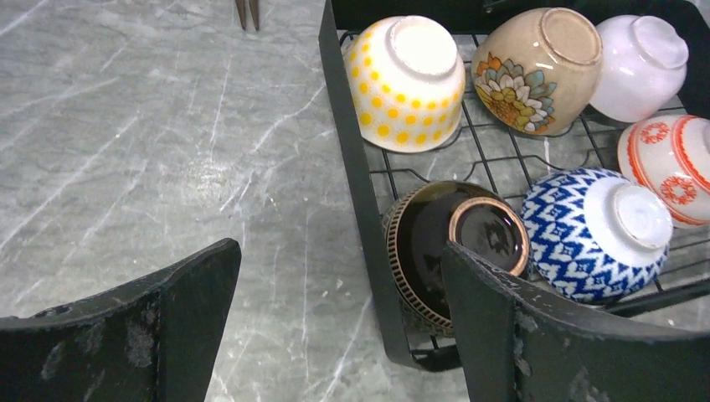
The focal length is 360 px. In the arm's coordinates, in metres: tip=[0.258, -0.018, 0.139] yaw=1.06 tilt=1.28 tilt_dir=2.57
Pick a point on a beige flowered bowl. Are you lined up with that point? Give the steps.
Beige flowered bowl: pixel (536, 62)
Spot straight below the gripper: (306, 290)
Offset right in the picture ~ 0.164 m
Offset up in the picture ~ 0.174 m
Picture right, in the arm's axes = (cos(yaw), sin(yaw)) = (cos(1.06), sin(1.06)) = (0.489, 0.872)
Picture up, in the arm's axes = (-sin(yaw), cos(yaw)) = (-0.872, 0.489)
Move = offset right * picture right + offset up * picture up = 0.164 * (0.489, 0.872) + 0.174 * (-0.872, 0.489) = (-0.072, 0.228) m
Target = tip + move = (0.258, -0.018) + (-0.072, 0.228) = (0.186, 0.210) m
Length of the move = sqrt((-0.072)**2 + 0.228**2) = 0.239 m
Lined up (within 0.02 m)? 0.239 >= 0.02, so no
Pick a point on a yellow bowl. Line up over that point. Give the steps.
Yellow bowl: pixel (405, 70)
Spot straight below the gripper: (306, 290)
Offset right in the picture ~ 0.052 m
Offset up in the picture ~ 0.144 m
Picture right, in the arm's axes = (cos(yaw), sin(yaw)) = (cos(1.06), sin(1.06)) = (0.489, 0.872)
Picture up, in the arm's axes = (-sin(yaw), cos(yaw)) = (-0.872, 0.489)
Move = offset right * picture right + offset up * picture up = 0.052 * (0.489, 0.872) + 0.144 * (-0.872, 0.489) = (-0.100, 0.116) m
Target = tip + move = (0.258, -0.018) + (-0.100, 0.116) = (0.158, 0.098) m
Length of the move = sqrt((-0.100)**2 + 0.116**2) = 0.153 m
Lined up before the move (within 0.02 m)? 0.153 >= 0.02, so no
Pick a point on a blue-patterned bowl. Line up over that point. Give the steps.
Blue-patterned bowl: pixel (598, 222)
Spot straight below the gripper: (306, 290)
Offset right in the picture ~ 0.197 m
Offset up in the picture ~ 0.045 m
Picture right, in the arm's axes = (cos(yaw), sin(yaw)) = (cos(1.06), sin(1.06)) = (0.489, 0.872)
Picture up, in the arm's axes = (-sin(yaw), cos(yaw)) = (-0.872, 0.489)
Move = offset right * picture right + offset up * picture up = 0.197 * (0.489, 0.872) + 0.045 * (-0.872, 0.489) = (0.057, 0.194) m
Target = tip + move = (0.258, -0.018) + (0.057, 0.194) = (0.315, 0.176) m
Length of the move = sqrt(0.057**2 + 0.194**2) = 0.202 m
Lined up before the move (within 0.02 m)? 0.202 >= 0.02, so no
